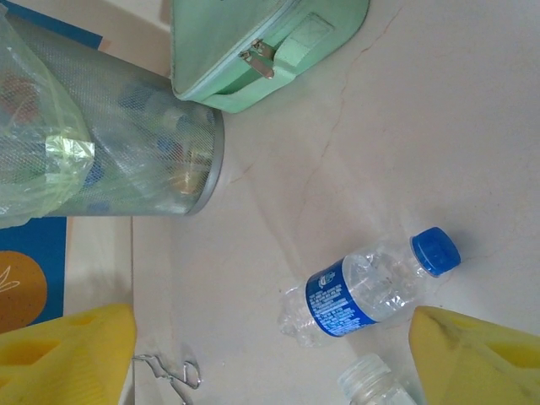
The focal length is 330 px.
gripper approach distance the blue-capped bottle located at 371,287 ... 11.5cm
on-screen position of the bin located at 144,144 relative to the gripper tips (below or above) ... above
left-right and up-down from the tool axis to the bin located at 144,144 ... 15.8cm left; 4.8cm down
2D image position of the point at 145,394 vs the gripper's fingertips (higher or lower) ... lower
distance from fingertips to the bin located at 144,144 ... 36.8cm
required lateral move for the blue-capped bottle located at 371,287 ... right
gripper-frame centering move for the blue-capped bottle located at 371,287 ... 7.1cm right; 8.7cm down
